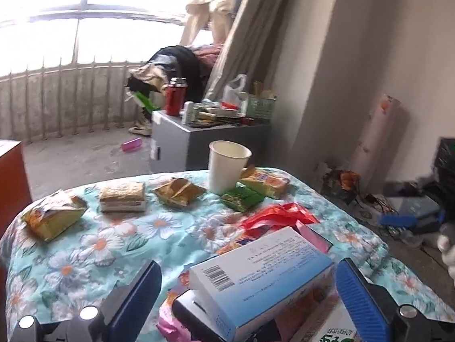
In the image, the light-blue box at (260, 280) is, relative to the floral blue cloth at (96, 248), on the right.
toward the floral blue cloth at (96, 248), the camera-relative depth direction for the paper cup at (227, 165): closer
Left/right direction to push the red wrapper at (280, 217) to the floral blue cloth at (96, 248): left.
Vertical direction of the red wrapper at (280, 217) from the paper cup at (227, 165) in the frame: down
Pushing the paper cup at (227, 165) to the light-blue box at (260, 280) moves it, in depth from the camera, closer
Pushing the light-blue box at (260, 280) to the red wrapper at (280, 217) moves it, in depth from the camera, farther
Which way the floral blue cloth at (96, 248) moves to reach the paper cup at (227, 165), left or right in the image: right.
